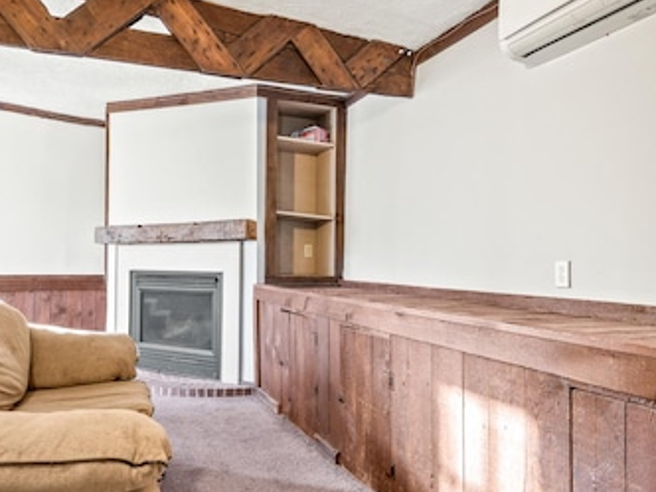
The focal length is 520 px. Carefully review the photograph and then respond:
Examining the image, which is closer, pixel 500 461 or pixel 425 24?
pixel 500 461

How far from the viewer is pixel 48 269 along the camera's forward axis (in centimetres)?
475

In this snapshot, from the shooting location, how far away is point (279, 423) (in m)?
3.34

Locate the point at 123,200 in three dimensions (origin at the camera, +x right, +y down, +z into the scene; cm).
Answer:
(-187, -40, 454)

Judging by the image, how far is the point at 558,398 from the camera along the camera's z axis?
57.1 inches

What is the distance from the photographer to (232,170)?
4.15 metres

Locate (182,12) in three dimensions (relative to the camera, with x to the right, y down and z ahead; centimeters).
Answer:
(-75, -117, 260)

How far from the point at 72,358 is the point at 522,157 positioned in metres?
2.35

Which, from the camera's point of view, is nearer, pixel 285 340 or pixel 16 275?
pixel 285 340

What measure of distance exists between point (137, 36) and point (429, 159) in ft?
5.73

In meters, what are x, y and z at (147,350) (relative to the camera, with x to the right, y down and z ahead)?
(-1.61, 0.93, 4.39)

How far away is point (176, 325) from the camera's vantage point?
438 cm

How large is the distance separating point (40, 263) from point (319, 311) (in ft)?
10.6

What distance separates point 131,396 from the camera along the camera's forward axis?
7.17 ft

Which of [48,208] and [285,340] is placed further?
[48,208]

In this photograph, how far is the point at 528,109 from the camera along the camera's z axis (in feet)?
8.03

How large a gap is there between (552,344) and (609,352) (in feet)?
0.57

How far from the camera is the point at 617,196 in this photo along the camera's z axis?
80.0 inches

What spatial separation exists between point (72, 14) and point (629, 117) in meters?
2.41

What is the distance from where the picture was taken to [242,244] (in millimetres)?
4059

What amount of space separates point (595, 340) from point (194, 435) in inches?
96.8

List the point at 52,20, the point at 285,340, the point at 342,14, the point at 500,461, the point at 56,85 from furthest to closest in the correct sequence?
the point at 56,85 > the point at 285,340 > the point at 342,14 > the point at 52,20 > the point at 500,461

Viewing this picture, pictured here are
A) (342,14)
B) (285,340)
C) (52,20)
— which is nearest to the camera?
(52,20)
